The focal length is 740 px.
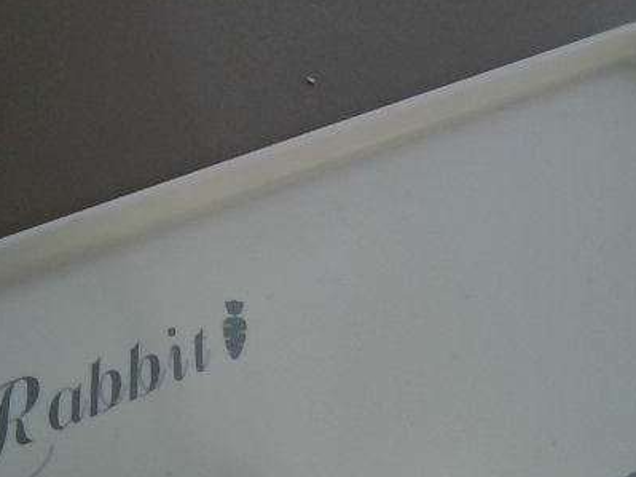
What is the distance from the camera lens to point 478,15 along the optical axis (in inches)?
10.52

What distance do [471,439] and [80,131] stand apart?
0.497 feet

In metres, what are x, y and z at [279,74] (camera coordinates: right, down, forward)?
(-0.013, -0.053, 0.246)

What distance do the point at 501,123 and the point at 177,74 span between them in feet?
0.36

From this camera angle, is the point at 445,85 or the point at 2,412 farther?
the point at 445,85

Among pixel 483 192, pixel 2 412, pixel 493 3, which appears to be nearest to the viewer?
pixel 2 412

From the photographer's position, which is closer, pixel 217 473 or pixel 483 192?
pixel 217 473

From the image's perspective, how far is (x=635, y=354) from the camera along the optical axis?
0.24 metres

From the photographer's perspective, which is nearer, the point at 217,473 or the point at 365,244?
the point at 217,473

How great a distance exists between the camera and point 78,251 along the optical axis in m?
0.21

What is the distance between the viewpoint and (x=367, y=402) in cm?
22.0

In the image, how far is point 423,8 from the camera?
0.864 feet

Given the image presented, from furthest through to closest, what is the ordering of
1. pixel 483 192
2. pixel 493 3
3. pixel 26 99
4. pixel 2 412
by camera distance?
pixel 493 3, pixel 483 192, pixel 26 99, pixel 2 412

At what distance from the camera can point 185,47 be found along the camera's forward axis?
0.24 meters

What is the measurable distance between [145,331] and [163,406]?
0.02m

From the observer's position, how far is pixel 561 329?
240 millimetres

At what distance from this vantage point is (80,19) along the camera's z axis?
23.7cm

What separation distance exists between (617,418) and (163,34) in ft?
0.62

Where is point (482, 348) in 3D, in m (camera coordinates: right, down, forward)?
(0.052, 0.035, 0.232)

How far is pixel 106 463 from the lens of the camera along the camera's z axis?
0.659 feet

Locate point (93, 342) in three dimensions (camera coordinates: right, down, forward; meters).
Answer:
(-0.064, 0.030, 0.209)

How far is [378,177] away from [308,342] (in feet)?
0.19

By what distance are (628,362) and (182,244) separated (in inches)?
5.82
